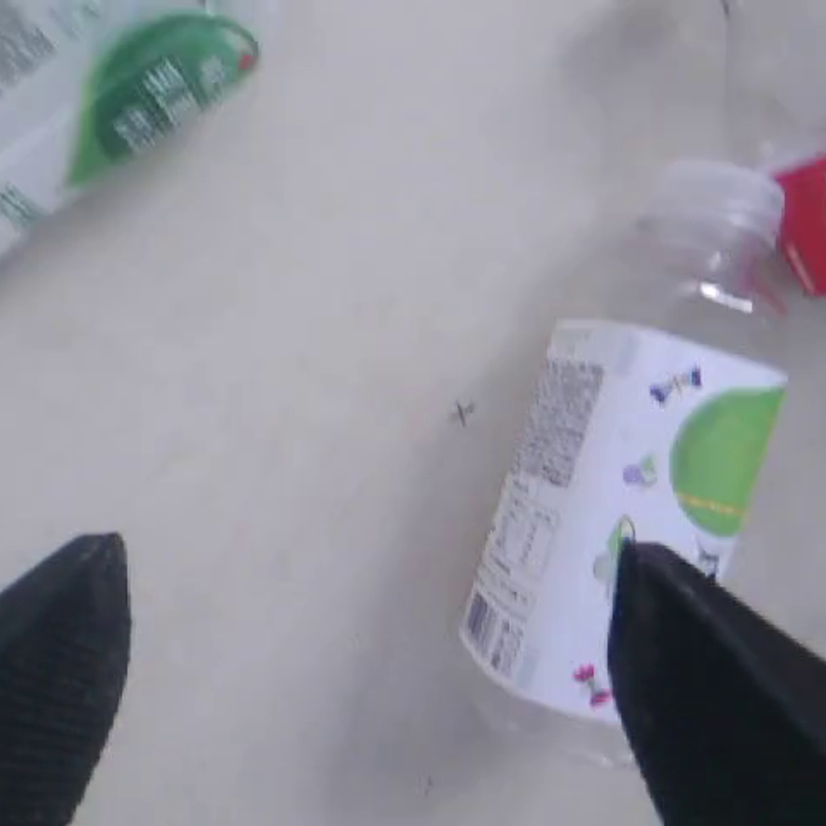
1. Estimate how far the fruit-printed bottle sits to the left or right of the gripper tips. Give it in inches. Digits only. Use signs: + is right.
+2.8
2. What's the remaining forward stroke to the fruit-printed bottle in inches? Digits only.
4.2
